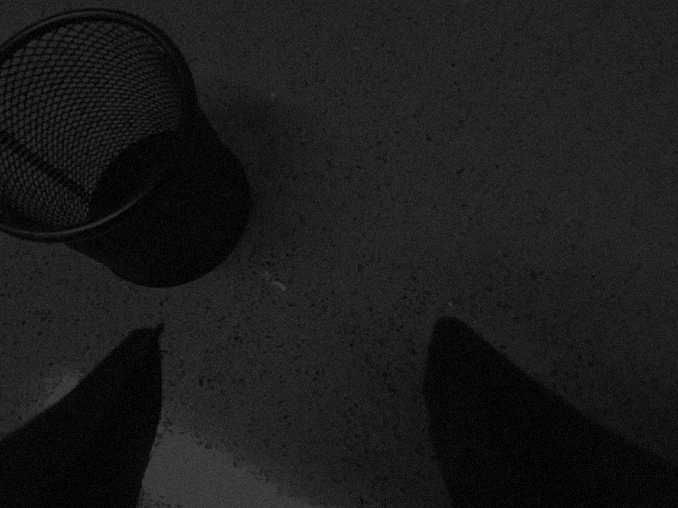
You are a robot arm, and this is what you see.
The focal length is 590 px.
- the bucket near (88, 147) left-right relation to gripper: left
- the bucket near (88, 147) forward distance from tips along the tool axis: 6.9 inches
